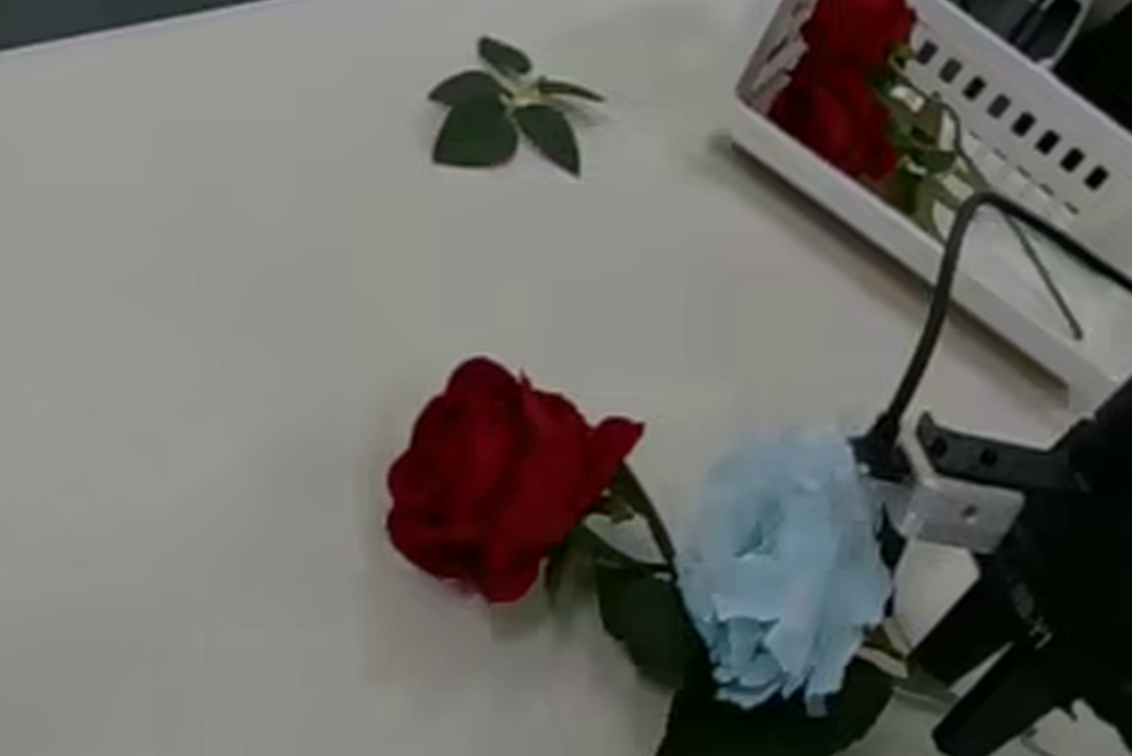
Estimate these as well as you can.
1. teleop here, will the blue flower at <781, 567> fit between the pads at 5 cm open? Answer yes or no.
No
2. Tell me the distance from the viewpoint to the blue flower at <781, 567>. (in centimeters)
42
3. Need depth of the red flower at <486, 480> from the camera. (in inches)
16
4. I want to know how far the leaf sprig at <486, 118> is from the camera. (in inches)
26
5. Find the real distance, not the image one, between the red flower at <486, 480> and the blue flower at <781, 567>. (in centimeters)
11
